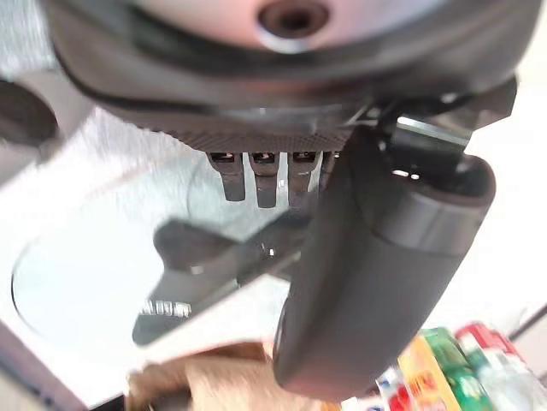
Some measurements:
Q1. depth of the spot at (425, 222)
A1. It's 5.3cm away.

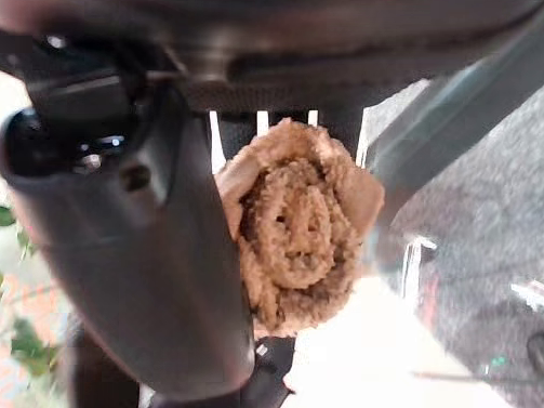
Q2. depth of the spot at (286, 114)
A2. It's 8.8cm away.

